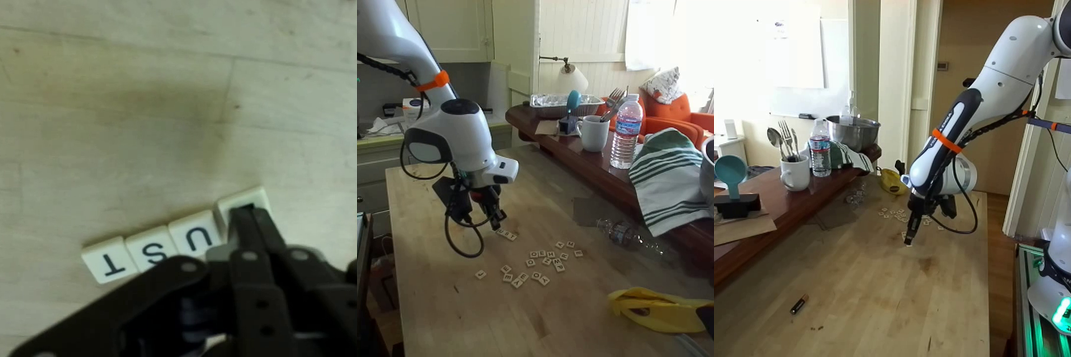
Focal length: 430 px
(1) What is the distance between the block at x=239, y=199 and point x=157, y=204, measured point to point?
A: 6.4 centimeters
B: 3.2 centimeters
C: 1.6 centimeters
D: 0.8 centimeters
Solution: B: 3.2 centimeters
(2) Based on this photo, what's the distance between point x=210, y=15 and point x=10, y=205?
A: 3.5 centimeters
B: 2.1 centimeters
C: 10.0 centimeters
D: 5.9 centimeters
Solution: C: 10.0 centimeters
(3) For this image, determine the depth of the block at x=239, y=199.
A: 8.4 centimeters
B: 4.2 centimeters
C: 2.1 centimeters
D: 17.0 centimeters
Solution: D: 17.0 centimeters
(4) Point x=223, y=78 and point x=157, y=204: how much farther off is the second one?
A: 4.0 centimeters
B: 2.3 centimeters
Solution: B: 2.3 centimeters
